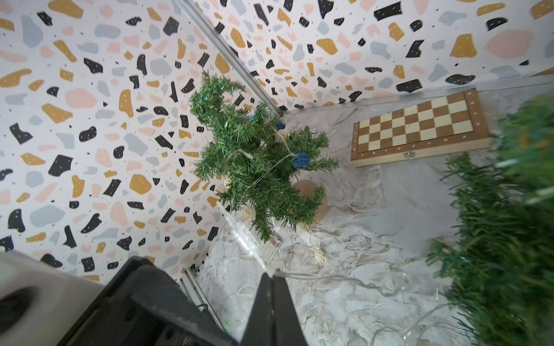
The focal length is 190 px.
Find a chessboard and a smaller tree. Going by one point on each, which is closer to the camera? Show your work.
Chessboard: at (439, 126), depth ≈ 39.4 cm
Smaller tree: at (254, 153), depth ≈ 32.4 cm
Compare the depths: 32.4 < 39.4
Closer: smaller tree
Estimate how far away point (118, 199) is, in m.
0.606
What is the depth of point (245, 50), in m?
0.710
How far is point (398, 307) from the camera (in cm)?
32.1
